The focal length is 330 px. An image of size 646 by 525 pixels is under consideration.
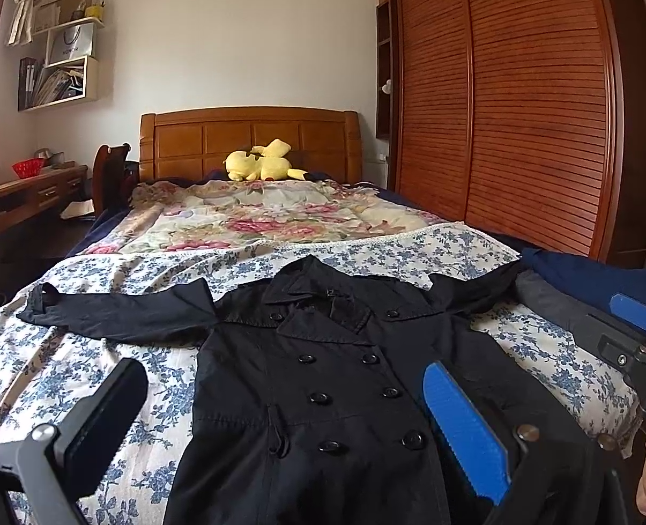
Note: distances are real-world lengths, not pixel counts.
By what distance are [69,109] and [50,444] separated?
8.132ft

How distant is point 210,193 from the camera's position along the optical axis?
1.617m

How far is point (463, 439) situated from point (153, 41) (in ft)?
7.964

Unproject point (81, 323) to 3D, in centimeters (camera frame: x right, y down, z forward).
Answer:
(-43.7, 11.3, 47.4)

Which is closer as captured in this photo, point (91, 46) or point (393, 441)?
point (393, 441)

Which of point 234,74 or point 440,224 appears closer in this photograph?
point 440,224

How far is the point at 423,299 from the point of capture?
655mm

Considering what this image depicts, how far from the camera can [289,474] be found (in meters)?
0.258

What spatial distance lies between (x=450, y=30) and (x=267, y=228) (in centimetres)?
127.5

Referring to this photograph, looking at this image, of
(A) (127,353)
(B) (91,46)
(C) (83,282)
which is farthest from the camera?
(B) (91,46)

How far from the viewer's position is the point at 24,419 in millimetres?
250

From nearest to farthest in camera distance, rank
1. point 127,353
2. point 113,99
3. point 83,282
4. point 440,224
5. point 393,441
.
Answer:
1. point 393,441
2. point 127,353
3. point 83,282
4. point 440,224
5. point 113,99

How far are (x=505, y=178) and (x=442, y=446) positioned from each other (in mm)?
1078

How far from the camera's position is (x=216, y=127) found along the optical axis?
187.6cm

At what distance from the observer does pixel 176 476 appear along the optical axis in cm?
24.0

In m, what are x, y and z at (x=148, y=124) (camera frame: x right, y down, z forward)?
(-1.086, -0.893, 1.749)

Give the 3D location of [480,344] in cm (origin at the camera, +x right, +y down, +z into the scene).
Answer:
(25.5, 12.9, 47.6)

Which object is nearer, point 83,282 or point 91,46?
point 83,282

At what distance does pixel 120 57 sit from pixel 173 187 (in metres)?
1.090

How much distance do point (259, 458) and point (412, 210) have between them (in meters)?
1.111

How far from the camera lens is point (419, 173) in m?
1.698

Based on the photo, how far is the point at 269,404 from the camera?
36.4 centimetres

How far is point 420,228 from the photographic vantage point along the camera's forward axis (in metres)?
1.118
